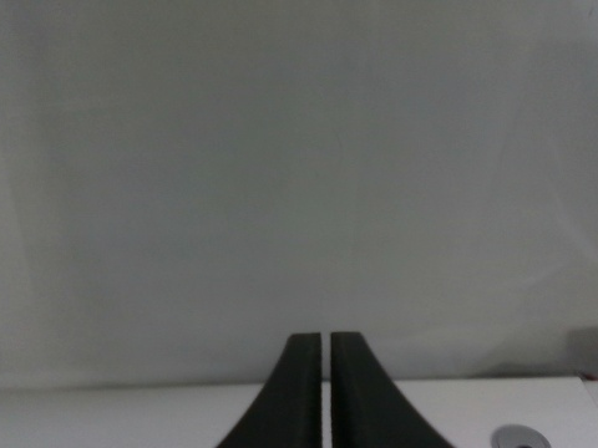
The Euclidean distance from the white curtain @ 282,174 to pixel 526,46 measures 251 millimeters.
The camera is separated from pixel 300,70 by 497 millimeters.
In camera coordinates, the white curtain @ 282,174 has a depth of 543 millimeters.
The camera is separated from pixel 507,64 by 514 millimeters.
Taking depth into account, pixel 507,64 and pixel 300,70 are 190 millimeters apart.
